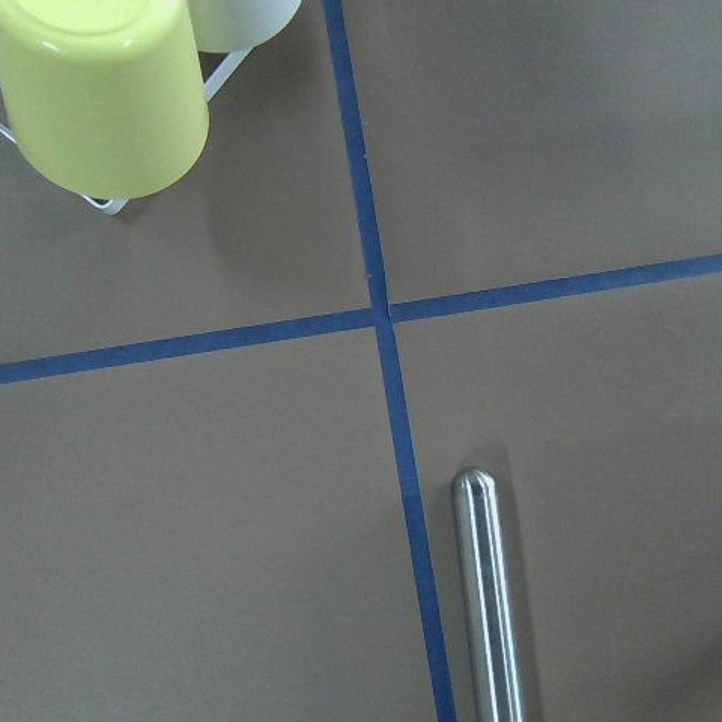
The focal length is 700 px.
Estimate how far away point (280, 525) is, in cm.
35.3
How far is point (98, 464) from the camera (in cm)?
34.9
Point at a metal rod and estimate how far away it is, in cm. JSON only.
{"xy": [495, 670], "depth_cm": 34.8}
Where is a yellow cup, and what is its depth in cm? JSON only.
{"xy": [101, 81], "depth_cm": 22.4}
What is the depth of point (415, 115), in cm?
36.3
